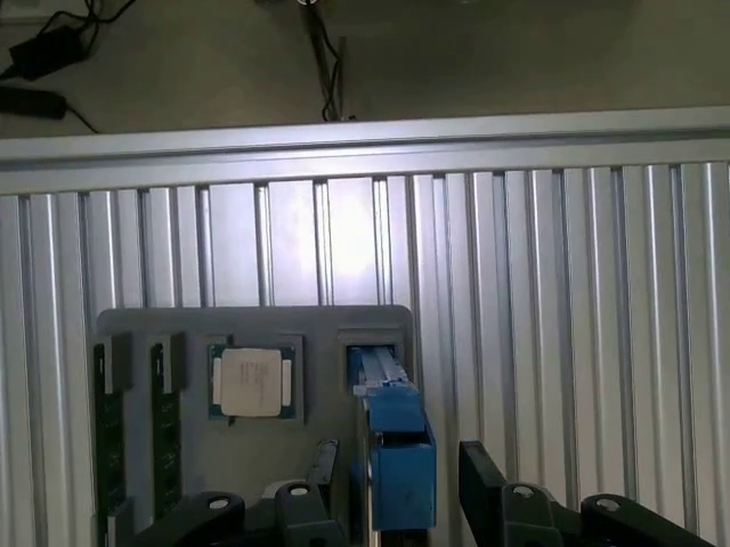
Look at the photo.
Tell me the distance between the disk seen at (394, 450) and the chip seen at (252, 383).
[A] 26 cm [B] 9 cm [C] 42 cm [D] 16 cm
[D]
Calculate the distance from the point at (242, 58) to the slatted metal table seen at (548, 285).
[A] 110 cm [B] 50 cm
[A]
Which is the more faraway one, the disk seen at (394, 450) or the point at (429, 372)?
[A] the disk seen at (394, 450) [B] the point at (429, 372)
[B]
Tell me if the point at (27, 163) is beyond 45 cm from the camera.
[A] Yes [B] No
[B]
